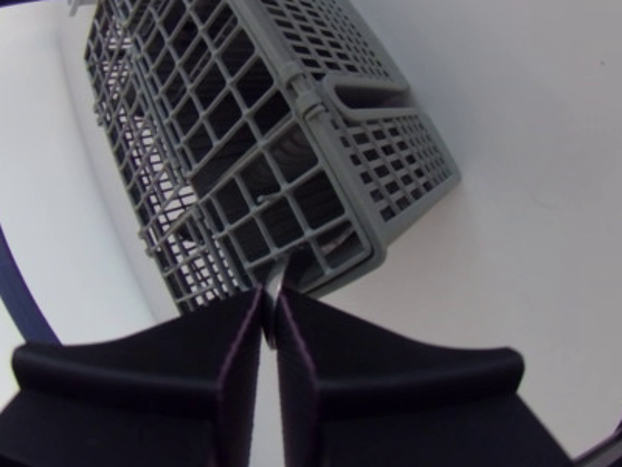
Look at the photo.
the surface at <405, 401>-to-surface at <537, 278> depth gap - 13.8 cm
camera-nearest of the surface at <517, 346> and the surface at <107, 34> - The surface at <107, 34>
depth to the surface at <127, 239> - 52.2 cm
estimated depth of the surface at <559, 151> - 15.3 cm
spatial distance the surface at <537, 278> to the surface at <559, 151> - 7.5 cm
